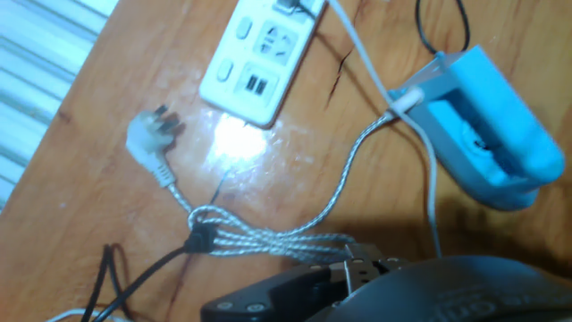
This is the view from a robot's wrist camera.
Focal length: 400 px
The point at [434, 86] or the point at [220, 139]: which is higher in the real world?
the point at [434, 86]
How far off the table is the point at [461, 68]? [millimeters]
91 mm
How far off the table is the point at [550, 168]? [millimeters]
87 mm
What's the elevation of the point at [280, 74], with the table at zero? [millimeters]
31 mm
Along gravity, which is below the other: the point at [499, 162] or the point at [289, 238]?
the point at [289, 238]
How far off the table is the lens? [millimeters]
389 mm
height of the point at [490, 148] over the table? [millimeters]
54 mm
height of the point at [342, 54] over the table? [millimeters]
0 mm
